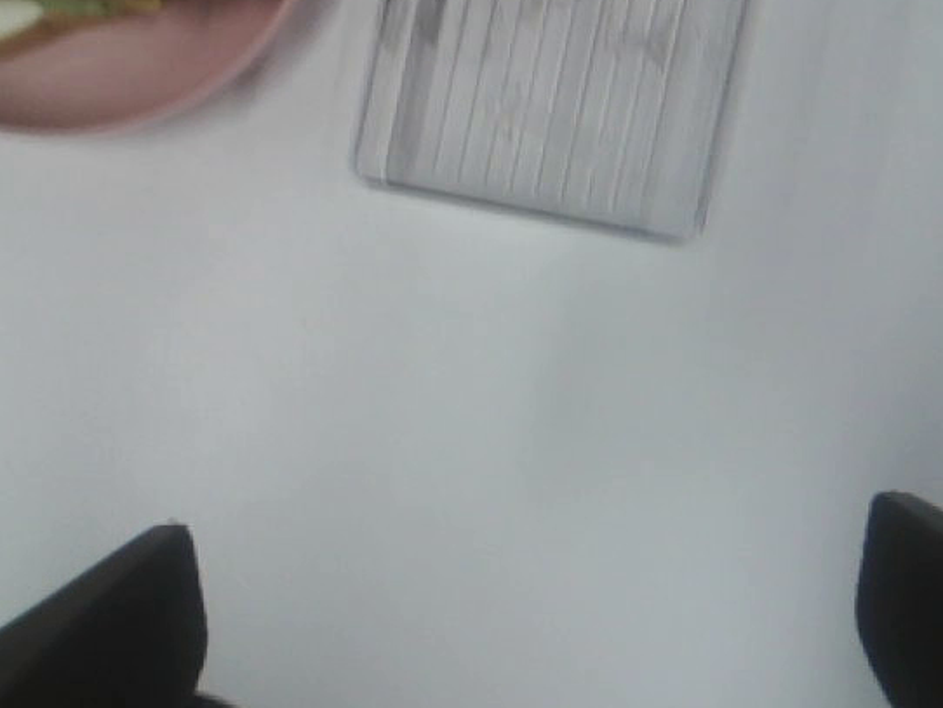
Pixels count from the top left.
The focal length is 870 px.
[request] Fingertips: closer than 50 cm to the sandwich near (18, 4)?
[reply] Yes.
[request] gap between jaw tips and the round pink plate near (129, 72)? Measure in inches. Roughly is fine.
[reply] That's about 12 in.
